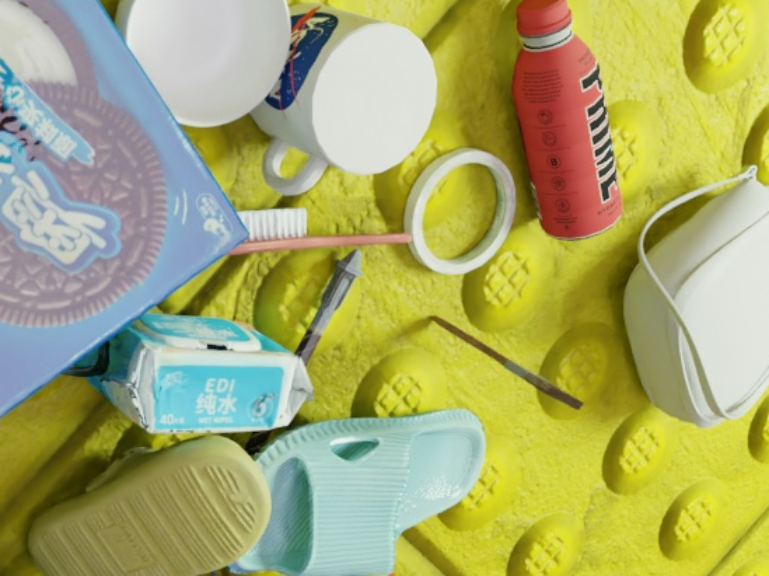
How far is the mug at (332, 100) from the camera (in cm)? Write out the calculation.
Opposite edges: (299, 8), (299, 194)
Actual size ≈ 11.9 cm
Size in pixels = 194 - 8 = 186 px
Focal length ≈ 1290 px
Depth = focal length * actual size / size in pixels = 1290 * 11.9 / 186 = 82.5 cm
